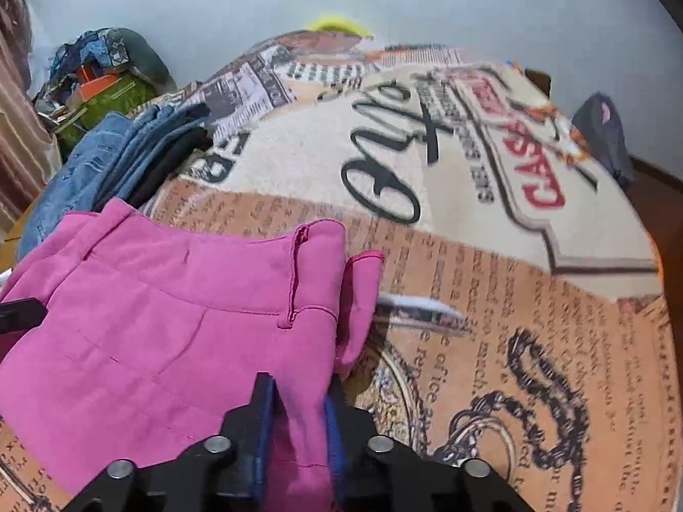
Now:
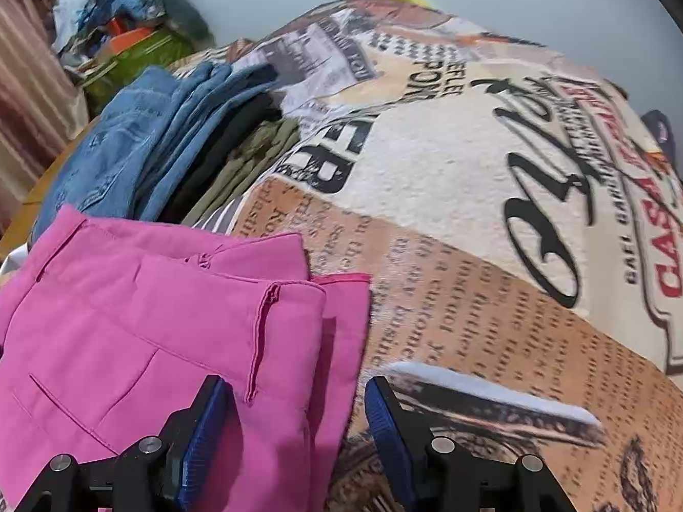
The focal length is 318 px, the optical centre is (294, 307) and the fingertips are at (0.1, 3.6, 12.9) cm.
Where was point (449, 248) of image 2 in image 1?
[294, 200]
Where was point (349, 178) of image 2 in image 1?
[231, 171]
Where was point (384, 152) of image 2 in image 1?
[257, 150]
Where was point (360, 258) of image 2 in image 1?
[233, 219]
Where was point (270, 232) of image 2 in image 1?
[178, 214]
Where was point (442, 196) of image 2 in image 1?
[293, 168]
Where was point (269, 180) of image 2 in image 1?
[177, 180]
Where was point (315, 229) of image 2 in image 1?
[206, 207]
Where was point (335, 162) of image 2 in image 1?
[221, 162]
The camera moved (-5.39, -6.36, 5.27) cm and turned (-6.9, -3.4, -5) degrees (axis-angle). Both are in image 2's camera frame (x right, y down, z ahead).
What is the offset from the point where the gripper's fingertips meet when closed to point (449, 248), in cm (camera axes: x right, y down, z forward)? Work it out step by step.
Same point in image 1: (294, 200)
Lens distortion: too large to triangulate
Depth by eye ≈ 13.5 cm
Right of the camera ≈ 7.3 cm
Down from the camera ≈ -2.8 cm
From the fingertips = (right, down, depth) - fingertips = (7.3, -2.8, 13.5) - (0.1, 3.6, 12.9) = (7.2, -6.4, 0.6) cm
Between the fingers? no
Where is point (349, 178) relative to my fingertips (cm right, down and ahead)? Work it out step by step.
Same point in image 1: (231, 171)
Lens distortion: too large to triangulate
Depth by eye ≈ 15.7 cm
Right of the camera ≈ 3.0 cm
Down from the camera ≈ -6.8 cm
From the fingertips = (right, down, depth) - fingertips = (3.0, -6.8, 15.7) - (0.1, 3.6, 12.9) = (2.9, -10.4, 2.8) cm
Between the fingers? no
